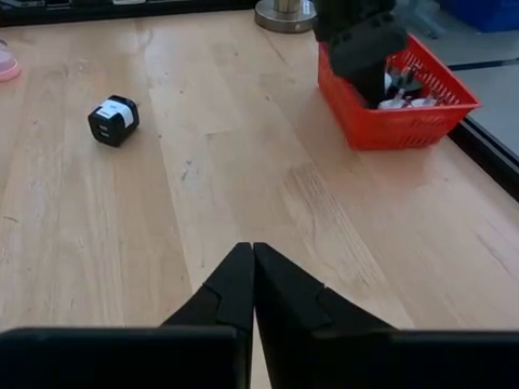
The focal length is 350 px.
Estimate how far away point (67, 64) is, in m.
0.449
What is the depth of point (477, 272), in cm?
26.1
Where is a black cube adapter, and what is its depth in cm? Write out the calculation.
Position in the image: (112, 119)
Endpoints: (95, 139), (133, 101)
Apparent span = sqrt((133 - 95)**2 + (139 - 101)**2) = 54 px
Physical span ~ 5.3 cm
Depth = focal length * physical span / apparent span = 350 * 5.3 / 54 = 34.4 cm
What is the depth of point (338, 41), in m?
0.277
